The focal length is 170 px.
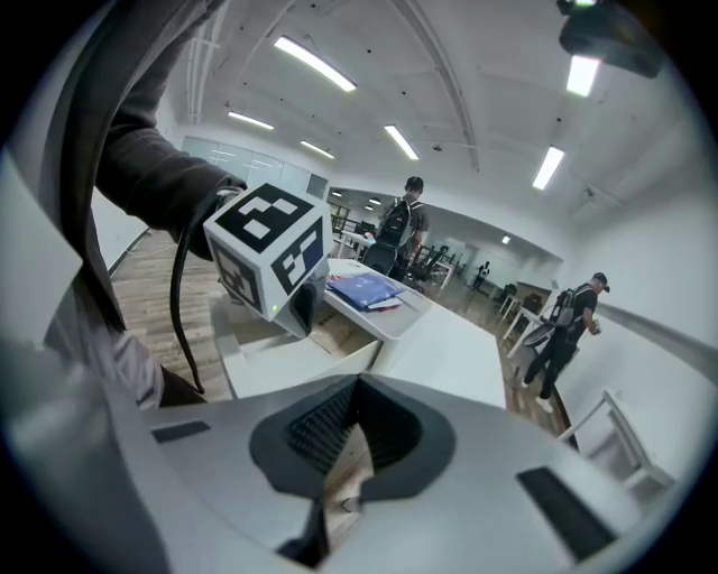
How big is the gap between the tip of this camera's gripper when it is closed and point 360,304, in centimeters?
14.6

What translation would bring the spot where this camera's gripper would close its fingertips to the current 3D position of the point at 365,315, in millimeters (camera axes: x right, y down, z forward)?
(14, -15, 136)

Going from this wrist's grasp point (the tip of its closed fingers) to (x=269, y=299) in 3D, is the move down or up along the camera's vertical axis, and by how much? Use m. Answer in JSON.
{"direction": "up", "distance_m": 0.045}

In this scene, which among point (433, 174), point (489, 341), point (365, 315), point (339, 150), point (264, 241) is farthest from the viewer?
point (339, 150)

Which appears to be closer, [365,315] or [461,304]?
[365,315]

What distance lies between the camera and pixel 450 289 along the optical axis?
4.91 meters

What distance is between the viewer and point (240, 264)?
102 mm

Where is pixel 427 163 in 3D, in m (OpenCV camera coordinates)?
(1.841, -3.437, 3.797)

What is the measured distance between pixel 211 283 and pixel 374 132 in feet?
16.68

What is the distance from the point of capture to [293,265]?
0.400 feet

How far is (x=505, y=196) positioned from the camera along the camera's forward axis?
2901 millimetres

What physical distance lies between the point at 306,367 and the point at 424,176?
5239 mm

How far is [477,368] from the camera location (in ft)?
1.14

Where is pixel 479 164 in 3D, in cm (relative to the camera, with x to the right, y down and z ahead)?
(277.3, -291.2, 291.2)

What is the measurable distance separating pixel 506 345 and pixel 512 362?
0.61 metres

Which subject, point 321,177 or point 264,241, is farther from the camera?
point 321,177

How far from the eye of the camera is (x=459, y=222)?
447.2 cm

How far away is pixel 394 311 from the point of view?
290 mm

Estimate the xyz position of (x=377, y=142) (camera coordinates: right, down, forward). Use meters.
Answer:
(0.514, -4.366, 4.103)

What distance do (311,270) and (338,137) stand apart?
21.568ft

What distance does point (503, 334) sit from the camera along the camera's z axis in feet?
9.28

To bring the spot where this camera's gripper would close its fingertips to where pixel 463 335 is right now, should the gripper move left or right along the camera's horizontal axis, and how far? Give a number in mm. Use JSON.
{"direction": "right", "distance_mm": 350}

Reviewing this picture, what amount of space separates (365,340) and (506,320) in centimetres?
566.8

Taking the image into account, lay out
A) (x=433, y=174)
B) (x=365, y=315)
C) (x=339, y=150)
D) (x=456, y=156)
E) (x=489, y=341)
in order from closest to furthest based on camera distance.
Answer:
(x=365, y=315)
(x=489, y=341)
(x=456, y=156)
(x=433, y=174)
(x=339, y=150)

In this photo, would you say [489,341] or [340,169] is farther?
[340,169]

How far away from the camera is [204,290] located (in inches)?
52.66

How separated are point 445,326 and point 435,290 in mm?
3996
